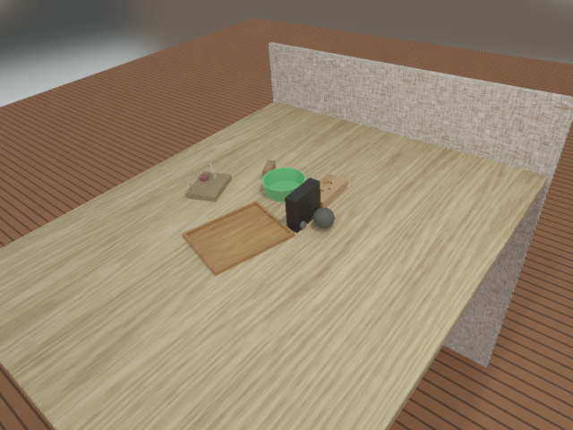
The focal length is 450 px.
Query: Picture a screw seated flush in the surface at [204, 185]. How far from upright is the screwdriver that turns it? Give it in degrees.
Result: 1
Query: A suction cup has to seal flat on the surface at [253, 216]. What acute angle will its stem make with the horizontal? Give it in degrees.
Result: 90
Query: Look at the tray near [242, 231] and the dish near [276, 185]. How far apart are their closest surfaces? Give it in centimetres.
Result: 4.0
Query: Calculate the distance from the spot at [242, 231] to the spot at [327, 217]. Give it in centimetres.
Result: 23.0
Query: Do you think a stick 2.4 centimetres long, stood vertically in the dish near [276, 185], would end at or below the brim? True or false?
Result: True.
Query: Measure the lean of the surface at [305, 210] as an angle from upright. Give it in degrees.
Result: 1
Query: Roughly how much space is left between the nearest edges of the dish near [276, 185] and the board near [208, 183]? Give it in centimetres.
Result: 12.2
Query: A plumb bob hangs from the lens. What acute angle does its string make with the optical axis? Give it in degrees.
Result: 53
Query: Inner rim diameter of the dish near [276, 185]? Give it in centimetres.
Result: 12.0
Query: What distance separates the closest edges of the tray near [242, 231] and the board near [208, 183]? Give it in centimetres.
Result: 8.6
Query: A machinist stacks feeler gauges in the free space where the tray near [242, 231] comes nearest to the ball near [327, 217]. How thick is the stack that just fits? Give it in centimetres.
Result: 5.9
